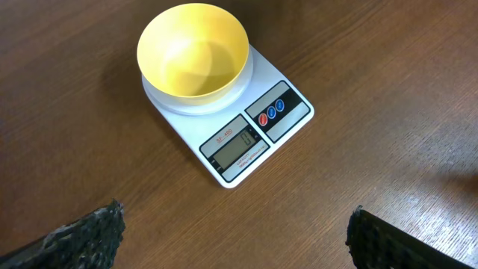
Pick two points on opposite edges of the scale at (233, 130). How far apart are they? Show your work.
Real size ~ 15.2 cm
Edge pixels: (181, 138), (268, 61)
Apparent size = sqrt((268 - 181)**2 + (138 - 61)**2) = 116 px
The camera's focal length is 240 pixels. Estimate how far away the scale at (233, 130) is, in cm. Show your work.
Depth = focal length * real size / apparent size = 240 * 15.2 / 116 = 31.4 cm
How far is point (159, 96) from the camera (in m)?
0.28
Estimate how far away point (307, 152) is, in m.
0.31
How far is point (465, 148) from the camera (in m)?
0.31
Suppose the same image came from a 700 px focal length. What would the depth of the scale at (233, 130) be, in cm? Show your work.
Depth = focal length * real size / apparent size = 700 * 15.2 / 116 = 91.7 cm
